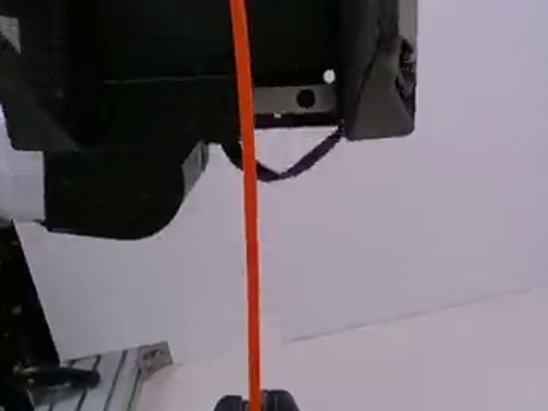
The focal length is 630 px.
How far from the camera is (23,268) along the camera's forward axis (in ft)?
5.810

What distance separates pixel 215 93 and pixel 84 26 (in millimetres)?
46

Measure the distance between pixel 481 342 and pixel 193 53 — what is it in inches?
28.02

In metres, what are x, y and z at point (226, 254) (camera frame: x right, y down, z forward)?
(-0.065, 0.067, 0.863)

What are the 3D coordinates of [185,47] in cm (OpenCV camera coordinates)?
(-2.7, -4.9, 19.3)

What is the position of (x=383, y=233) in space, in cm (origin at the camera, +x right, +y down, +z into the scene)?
(14.9, 3.8, 86.6)

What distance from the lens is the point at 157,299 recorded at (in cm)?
87.8

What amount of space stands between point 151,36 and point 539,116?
751 millimetres

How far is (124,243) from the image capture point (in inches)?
33.47

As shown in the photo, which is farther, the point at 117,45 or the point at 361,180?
the point at 361,180

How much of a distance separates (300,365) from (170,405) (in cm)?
17.7

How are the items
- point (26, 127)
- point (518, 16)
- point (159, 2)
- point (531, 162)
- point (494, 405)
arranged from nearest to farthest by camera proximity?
point (26, 127)
point (159, 2)
point (494, 405)
point (518, 16)
point (531, 162)

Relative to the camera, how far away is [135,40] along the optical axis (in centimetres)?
19.2

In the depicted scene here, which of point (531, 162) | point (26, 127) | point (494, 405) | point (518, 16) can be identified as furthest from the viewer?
point (531, 162)

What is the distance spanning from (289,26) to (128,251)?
700 millimetres

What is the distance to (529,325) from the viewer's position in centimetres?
82.0

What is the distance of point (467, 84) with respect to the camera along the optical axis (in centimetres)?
81.4

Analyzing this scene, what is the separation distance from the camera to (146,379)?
877mm

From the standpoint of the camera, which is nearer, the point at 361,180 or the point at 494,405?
the point at 494,405

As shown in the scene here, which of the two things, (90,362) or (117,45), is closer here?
(117,45)

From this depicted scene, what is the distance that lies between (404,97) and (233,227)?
688 mm

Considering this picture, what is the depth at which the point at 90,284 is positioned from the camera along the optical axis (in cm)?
86.7

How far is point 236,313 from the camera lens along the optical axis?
88.8cm
